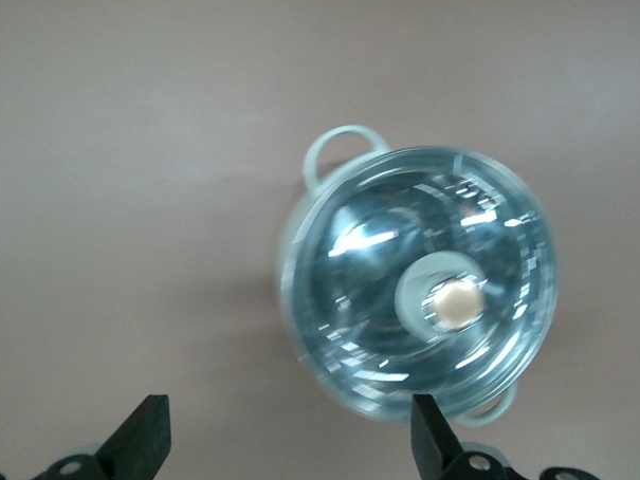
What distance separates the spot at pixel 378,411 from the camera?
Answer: approx. 0.361 m
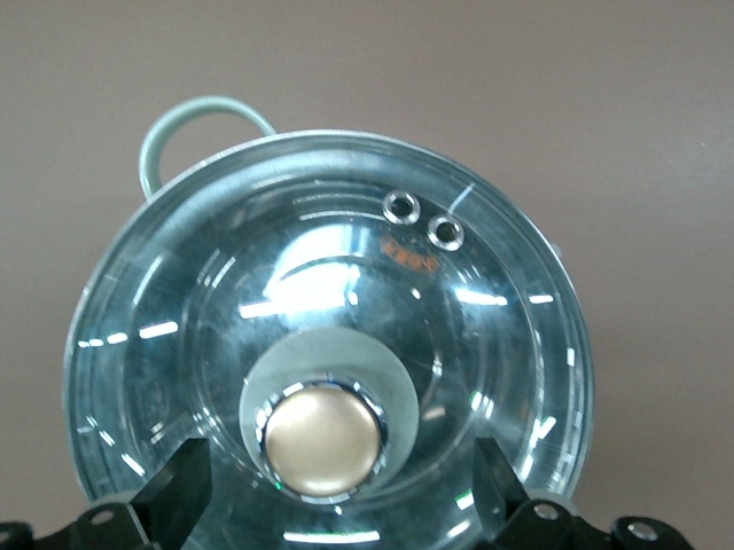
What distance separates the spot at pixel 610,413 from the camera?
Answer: approx. 0.350 m
